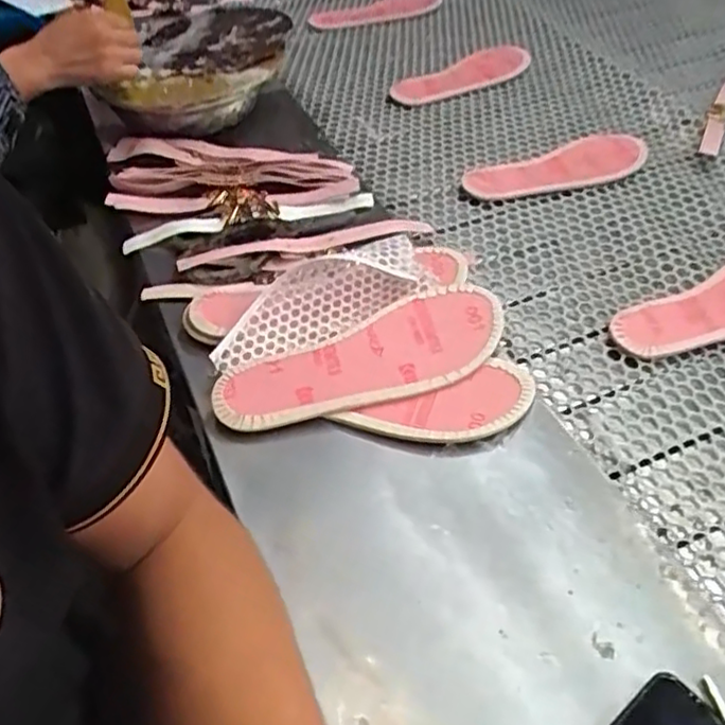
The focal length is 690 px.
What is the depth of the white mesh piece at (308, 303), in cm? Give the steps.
Opposite edges: (211, 360), (413, 248)
Actual size ≈ 19.4 cm
Size in pixels = √((413 - 211)² + (360 - 248)²) = 231 px
Depth = focal length · actual size / size in pixels = 690 · 19.4 / 231 = 57.9 cm
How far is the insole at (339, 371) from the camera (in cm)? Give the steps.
Opposite edges: (218, 419), (504, 314)
Actual size ≈ 24.2 cm
Size in pixels = √((504 - 218)² + (419 - 314)²) = 305 px
Depth = focal length · actual size / size in pixels = 690 · 24.2 / 305 = 54.7 cm
